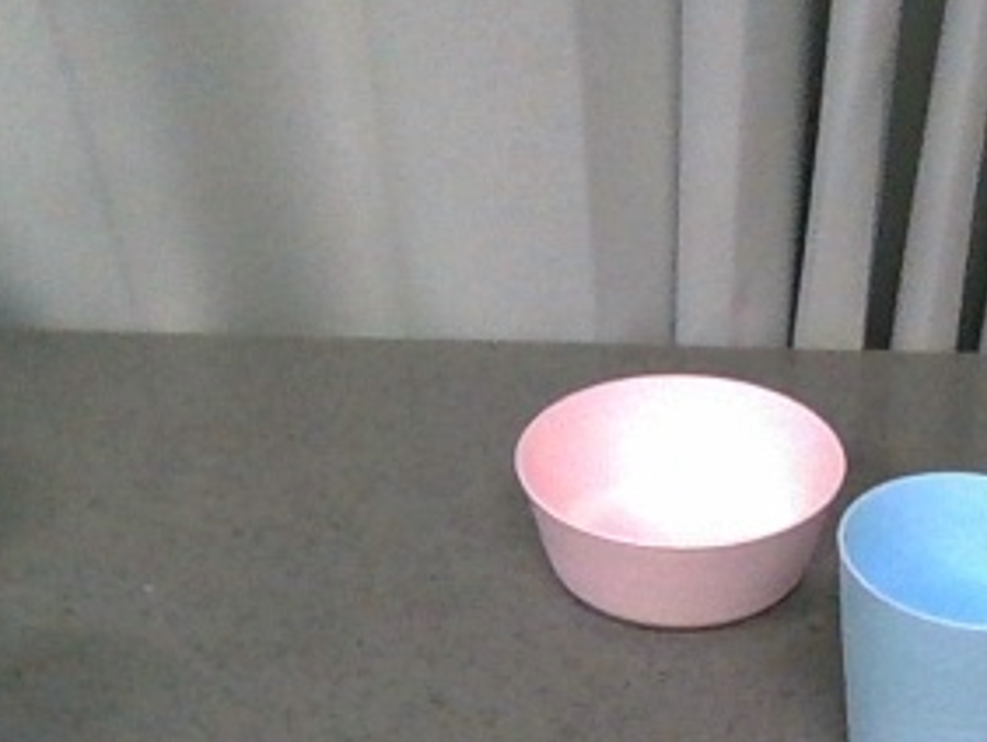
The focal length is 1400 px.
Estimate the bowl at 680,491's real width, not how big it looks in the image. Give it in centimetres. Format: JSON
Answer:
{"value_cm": 11.1}
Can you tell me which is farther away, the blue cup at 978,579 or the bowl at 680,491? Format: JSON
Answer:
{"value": "bowl"}
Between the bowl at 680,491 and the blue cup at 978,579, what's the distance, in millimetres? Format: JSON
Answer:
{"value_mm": 155}
